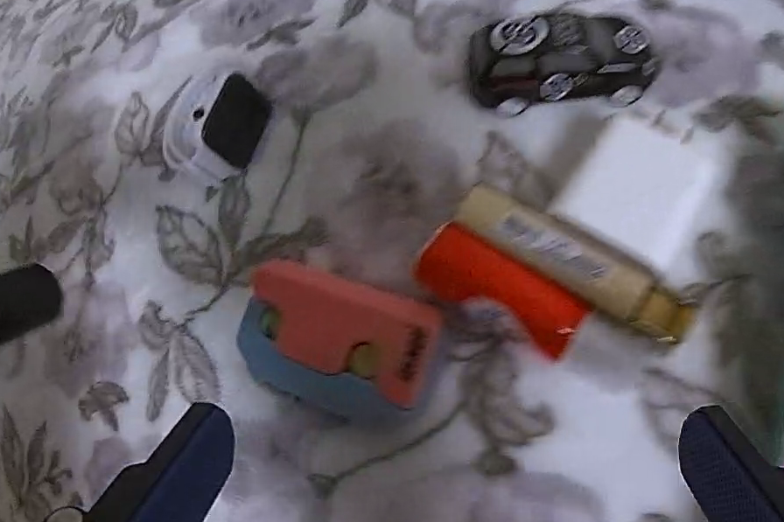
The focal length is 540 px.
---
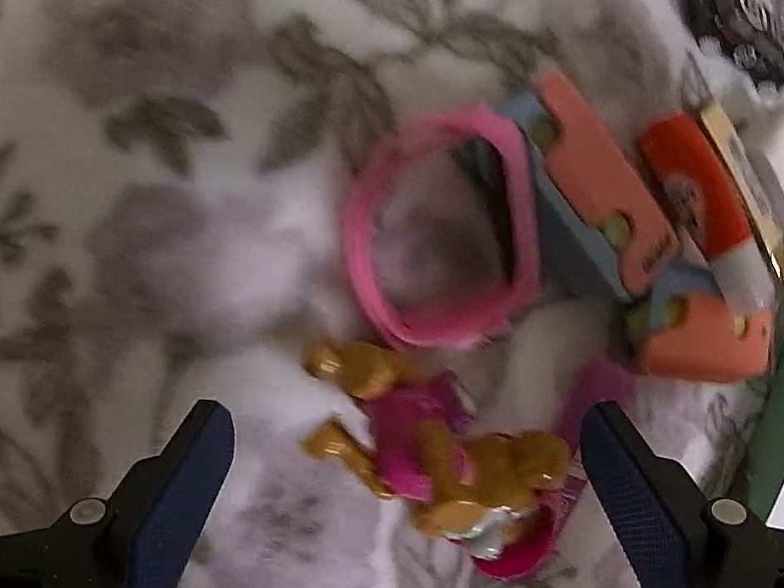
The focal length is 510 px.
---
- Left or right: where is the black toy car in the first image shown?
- right
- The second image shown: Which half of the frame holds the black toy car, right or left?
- right
